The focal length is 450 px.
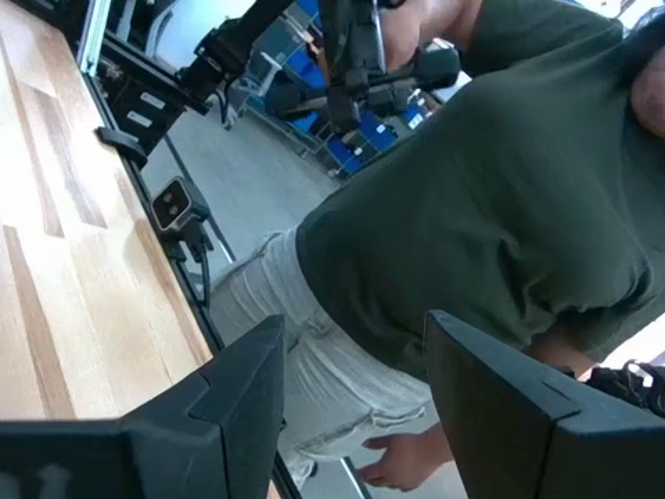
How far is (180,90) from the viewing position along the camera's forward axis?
0.766 metres

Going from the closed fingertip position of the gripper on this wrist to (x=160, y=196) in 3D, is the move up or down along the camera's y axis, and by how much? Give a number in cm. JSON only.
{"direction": "up", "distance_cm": 7.1}

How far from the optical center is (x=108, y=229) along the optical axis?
14.12 inches

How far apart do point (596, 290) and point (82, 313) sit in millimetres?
476

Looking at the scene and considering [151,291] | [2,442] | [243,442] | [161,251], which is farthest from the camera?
[161,251]

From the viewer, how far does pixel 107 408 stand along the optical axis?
243mm

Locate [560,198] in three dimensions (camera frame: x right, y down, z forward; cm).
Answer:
(23.3, -5.2, 46.9)

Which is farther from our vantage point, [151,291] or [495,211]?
[495,211]

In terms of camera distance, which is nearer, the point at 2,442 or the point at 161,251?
the point at 2,442

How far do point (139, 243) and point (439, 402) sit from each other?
33.9 centimetres

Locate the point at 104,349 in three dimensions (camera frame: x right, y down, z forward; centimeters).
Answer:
(-14.2, 6.2, 27.0)

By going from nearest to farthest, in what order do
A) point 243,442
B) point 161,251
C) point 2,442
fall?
point 2,442 → point 243,442 → point 161,251

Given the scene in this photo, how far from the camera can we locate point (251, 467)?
0.071 m

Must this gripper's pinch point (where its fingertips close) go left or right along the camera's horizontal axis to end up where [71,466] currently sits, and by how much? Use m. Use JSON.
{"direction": "left", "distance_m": 0.026}

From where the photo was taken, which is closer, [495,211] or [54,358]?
[54,358]

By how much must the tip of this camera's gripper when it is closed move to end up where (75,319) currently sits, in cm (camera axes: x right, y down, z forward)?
(-16.5, 2.3, 16.0)

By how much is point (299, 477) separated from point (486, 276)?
0.958ft

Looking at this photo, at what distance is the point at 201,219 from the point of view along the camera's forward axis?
0.408m

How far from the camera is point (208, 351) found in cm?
34.2

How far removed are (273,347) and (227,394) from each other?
0.069 ft

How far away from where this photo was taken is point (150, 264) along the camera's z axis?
1.202 ft

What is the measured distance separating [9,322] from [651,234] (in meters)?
0.584

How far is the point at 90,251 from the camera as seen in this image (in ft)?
1.063

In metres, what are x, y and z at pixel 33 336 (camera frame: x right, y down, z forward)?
(-0.167, 0.048, 0.241)

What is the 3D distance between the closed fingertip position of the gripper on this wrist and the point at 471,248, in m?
0.415

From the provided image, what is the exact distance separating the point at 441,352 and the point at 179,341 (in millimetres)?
272

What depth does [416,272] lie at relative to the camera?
0.510 m
